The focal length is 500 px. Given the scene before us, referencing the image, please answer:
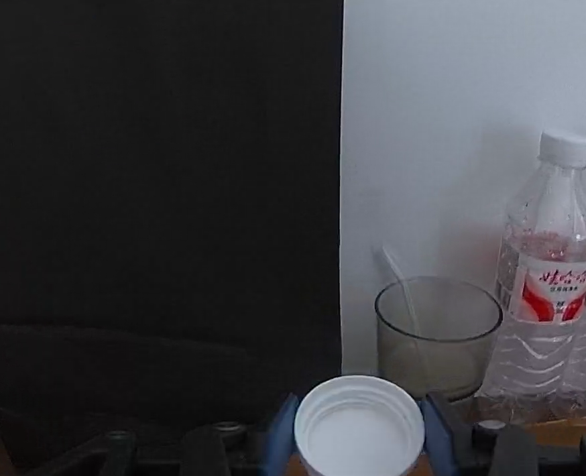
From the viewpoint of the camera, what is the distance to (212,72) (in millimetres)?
211

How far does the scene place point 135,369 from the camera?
0.905ft

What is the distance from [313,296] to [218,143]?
85 mm

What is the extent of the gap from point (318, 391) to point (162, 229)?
0.417ft

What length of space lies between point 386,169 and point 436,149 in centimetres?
3.6

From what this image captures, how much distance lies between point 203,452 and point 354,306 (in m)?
0.29

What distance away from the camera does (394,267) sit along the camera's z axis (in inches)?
14.06

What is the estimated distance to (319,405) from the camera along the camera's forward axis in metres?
0.15

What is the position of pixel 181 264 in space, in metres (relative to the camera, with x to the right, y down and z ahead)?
(-0.056, 0.013, 0.246)

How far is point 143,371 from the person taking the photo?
10.86 inches

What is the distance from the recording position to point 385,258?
0.36 meters

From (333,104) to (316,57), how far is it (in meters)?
0.02

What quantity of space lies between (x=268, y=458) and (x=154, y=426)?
21.7 cm

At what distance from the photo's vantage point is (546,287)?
0.955 ft

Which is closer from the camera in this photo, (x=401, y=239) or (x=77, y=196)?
(x=77, y=196)

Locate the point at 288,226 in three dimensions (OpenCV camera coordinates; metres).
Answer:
(-0.002, -0.005, 0.229)

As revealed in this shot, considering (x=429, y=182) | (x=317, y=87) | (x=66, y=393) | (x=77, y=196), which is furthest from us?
(x=429, y=182)

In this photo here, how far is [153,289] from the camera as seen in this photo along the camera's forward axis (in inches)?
10.02

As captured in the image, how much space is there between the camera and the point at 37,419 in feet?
0.99

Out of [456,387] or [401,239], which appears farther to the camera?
[401,239]

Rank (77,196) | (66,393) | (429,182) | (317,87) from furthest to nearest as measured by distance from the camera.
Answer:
(429,182), (66,393), (77,196), (317,87)

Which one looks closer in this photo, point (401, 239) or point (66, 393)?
point (66, 393)

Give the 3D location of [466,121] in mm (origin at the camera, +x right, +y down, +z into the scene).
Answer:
(113, -80, 313)
